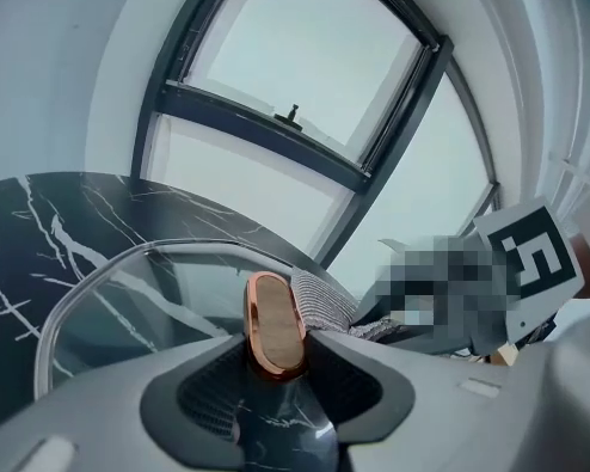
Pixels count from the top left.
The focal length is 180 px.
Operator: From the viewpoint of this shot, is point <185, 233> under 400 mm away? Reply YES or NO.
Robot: YES
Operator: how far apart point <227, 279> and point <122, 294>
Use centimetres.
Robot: The distance is about 11.0 cm.
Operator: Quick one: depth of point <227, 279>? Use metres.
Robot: Close to 0.195 m.
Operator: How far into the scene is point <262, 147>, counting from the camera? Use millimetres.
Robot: The depth is 642 mm.
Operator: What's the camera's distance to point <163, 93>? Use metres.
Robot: The depth is 0.378 m.
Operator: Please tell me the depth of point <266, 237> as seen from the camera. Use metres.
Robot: The depth is 0.325 m.
